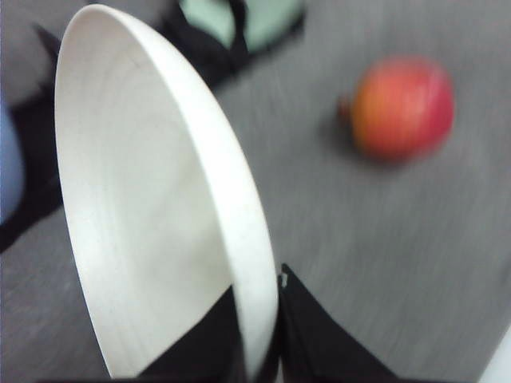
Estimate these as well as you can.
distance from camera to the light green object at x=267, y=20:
34.8 cm
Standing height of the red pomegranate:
6.4 cm
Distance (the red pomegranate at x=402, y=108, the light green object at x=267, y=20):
16.1 cm
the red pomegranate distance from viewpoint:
27.3 cm
